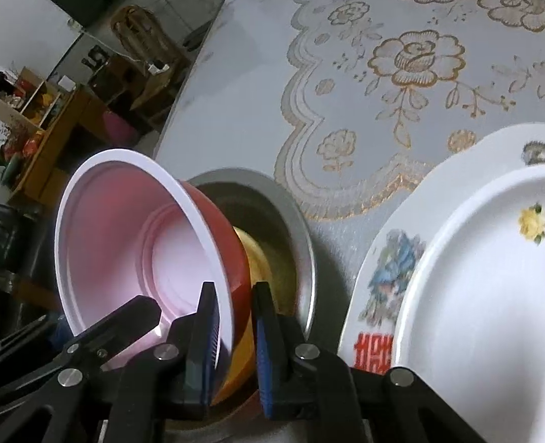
What's the camera depth reading for the surface at (477, 312) in inches? Tell me briefly. Answer: About 4.5 in from the camera.
Are the camera and the surface at (43, 55) more than 140 in apart? Write 1 for yes and 0 for no. Answer: 0
Has the surface at (167, 366) got more than 2 in of space between it and the camera? Write 1 for yes and 0 for no. Answer: 1
What is the direct line distance between the surface at (477, 312) and the surface at (287, 117) in inches? Answer in a sentence. Answer: They're about 9.0 in apart.
Camera distance of the surface at (287, 117) in inches? Tell me briefly. Answer: Maybe 11.0 in.
camera to the surface at (140, 280) distance pls
[inches] Tell me briefly. Answer: Depth: 6.5 in.
